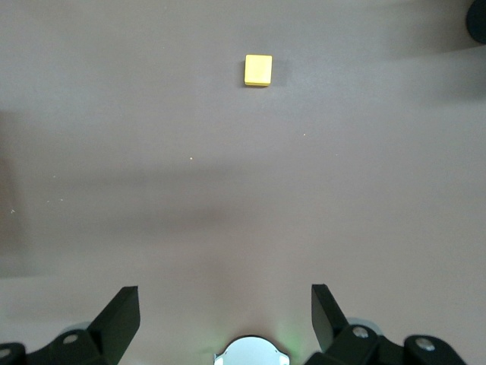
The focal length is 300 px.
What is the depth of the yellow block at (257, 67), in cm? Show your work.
True size ≈ 5.6 cm
Edges: (257, 86), (258, 55)
Apparent size = √((258 - 257)² + (86 - 55)²) = 31 px
Distance from the camera = focal length × true size / apparent size = 300 × 5.6 / 31 = 54.2 cm
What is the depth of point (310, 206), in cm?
64.8
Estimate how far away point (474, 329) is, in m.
0.702
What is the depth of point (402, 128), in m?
0.606
